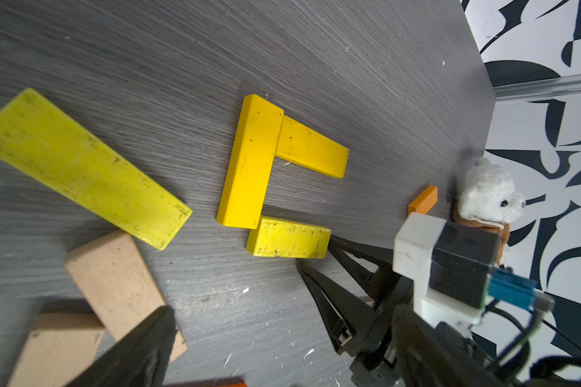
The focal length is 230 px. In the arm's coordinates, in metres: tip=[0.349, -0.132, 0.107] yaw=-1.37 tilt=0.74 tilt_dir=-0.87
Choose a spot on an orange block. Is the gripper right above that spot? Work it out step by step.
Orange block: pixel (426, 200)
Spot straight below the gripper: (200, 252)
Offset right in the image ≈ 0.377 m
Offset up in the image ≈ -0.005 m (measured parallel to the ground, though from here the point appears above the landing spot)
Image right, in the arm's axes = (cos(yaw), sin(yaw)) = (cos(-1.37), sin(-1.37)) = (0.199, -0.980)
Image up, in the arm's axes = (-sin(yaw), cos(yaw)) = (0.980, 0.199)
Move = offset right × image right + offset up × image up = 0.377 × (0.199, -0.980) + (-0.005) × (0.980, 0.199) = (0.070, -0.370) m
Goal = tip + move = (0.349, -0.132) + (0.070, -0.370) = (0.419, -0.502) m
Length of the move = √(0.070² + (-0.370)²) = 0.377 m
Lined up (within 0.02 m)? 0.377 ≥ 0.02, so no
